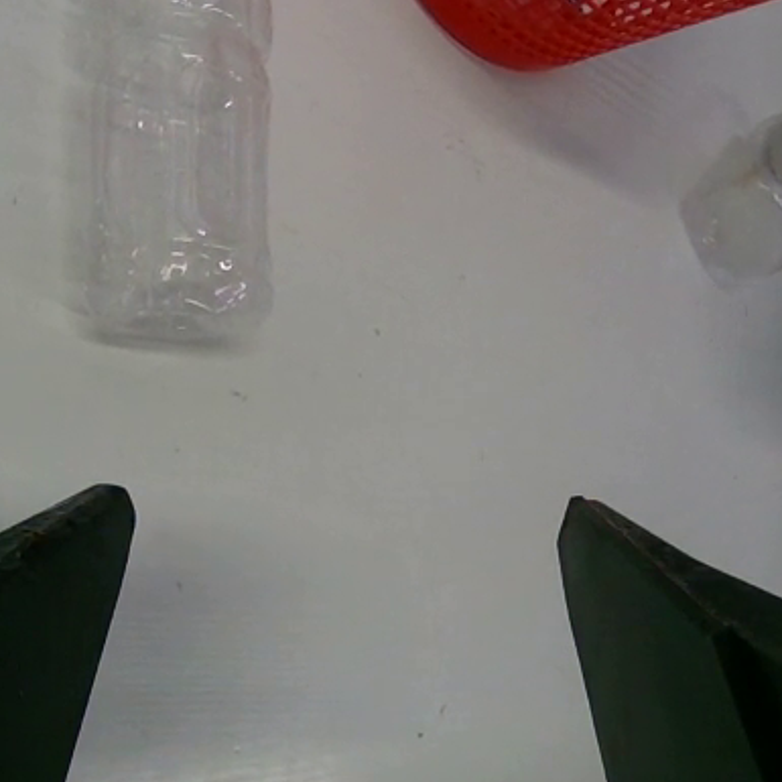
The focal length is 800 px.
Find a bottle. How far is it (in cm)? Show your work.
Position in the image: (177, 27)
Edges: (92, 134), (267, 134)
Span in pixels = 267 − 92 = 175 px
Real span ≈ 7.1 cm
Distance from the camera = focal length × real span ÷ span in pixels = 800 × 7.1 ÷ 175 = 32.5 cm
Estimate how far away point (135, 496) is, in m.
0.290
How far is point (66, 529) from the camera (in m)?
0.121
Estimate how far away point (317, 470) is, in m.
0.340
